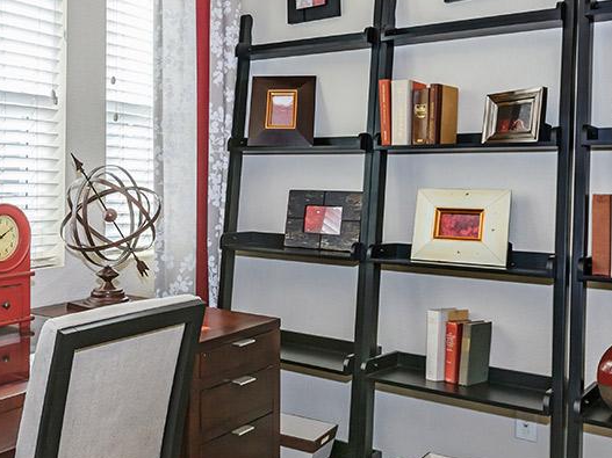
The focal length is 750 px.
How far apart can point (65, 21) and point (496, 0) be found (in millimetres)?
1648

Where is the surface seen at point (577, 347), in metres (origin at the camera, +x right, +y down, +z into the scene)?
(0.83, 0.37, 2.59)

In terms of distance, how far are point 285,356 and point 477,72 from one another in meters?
1.35

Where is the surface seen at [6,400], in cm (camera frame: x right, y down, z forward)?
(-68, 39, 161)

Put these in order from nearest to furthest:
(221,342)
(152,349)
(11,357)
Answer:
(152,349)
(11,357)
(221,342)

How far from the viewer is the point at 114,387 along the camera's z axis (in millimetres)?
1544

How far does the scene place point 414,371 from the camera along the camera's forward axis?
9.88 ft

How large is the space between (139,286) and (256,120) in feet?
2.95

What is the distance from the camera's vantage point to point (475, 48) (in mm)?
3036

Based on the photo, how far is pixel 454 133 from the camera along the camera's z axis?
2997mm

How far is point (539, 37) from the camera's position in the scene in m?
2.92

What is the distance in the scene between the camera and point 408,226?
318 centimetres

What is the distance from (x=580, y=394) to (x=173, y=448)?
4.64 feet

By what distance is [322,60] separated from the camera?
3380 mm

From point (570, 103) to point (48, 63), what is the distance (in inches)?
72.3

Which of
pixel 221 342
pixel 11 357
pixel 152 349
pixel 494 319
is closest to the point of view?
pixel 152 349

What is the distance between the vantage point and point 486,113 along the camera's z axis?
9.29 ft

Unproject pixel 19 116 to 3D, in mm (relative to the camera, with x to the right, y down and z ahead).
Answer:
(-1042, -410, 2563)

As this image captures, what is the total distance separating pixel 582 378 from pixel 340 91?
1492 mm

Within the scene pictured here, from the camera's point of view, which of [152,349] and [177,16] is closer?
[152,349]

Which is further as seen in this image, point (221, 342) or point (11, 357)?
point (221, 342)

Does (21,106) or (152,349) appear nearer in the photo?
(152,349)

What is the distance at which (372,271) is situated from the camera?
294 centimetres
